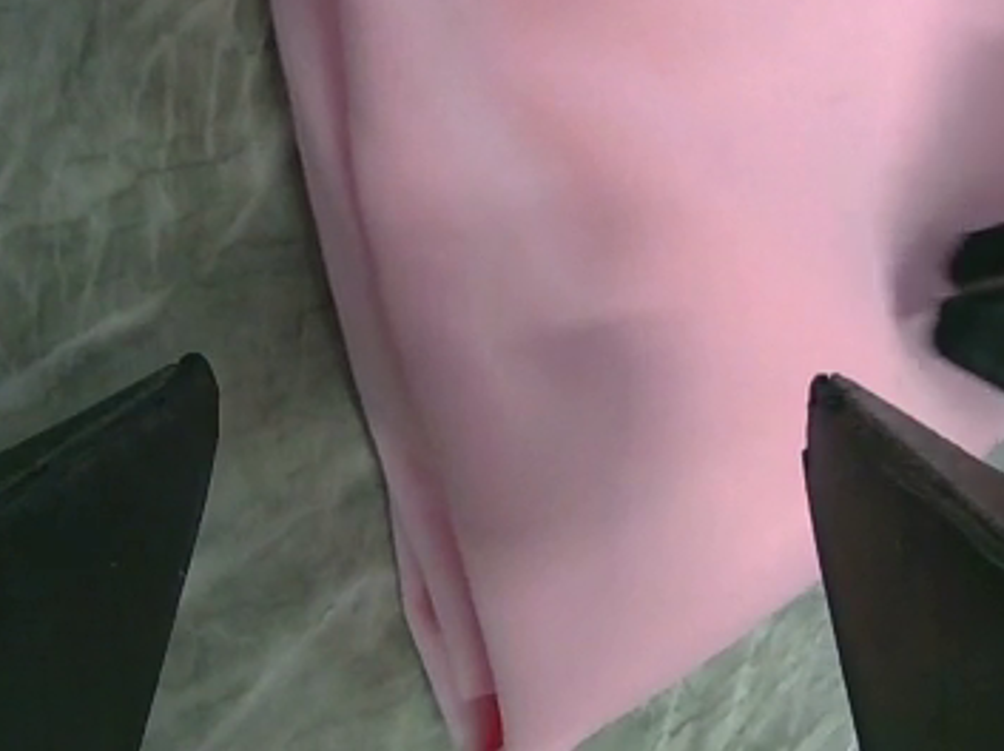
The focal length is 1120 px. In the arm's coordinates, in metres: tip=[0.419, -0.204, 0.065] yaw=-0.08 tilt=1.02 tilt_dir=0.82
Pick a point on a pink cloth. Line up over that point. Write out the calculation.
Pink cloth: pixel (678, 29)
Going straight down, the gripper lands at: (405, 366)
Gap right in the picture ≈ 0.057 m
Gap up in the picture ≈ 0.051 m
Picture right, in the arm's axes = (cos(yaw), sin(yaw)) = (cos(-0.08), sin(-0.08)) = (0.997, -0.080)
Picture up, in the arm's axes = (-sin(yaw), cos(yaw)) = (0.080, 0.997)
Move = gap right × picture right + gap up × picture up = 0.057 × (0.997, -0.080) + 0.051 × (0.080, 0.997) = (0.061, 0.046) m
New position = tip + move = (0.419, -0.204) + (0.061, 0.046) = (0.480, -0.158) m
Length of the move = √(0.061² + 0.046²) = 0.076 m
Lined up before the move (within 0.02 m)? 0.076 ≥ 0.02, so no
